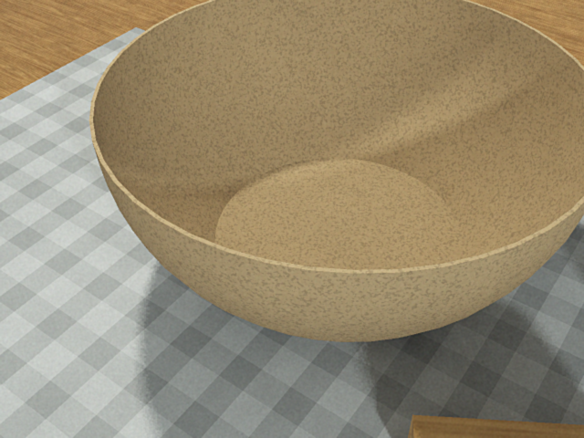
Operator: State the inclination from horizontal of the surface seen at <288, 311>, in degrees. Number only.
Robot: 76
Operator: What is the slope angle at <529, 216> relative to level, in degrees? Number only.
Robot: 57
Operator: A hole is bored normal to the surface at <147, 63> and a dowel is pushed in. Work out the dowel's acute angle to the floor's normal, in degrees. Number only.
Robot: 81
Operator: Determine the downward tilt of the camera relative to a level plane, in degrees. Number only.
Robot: 43
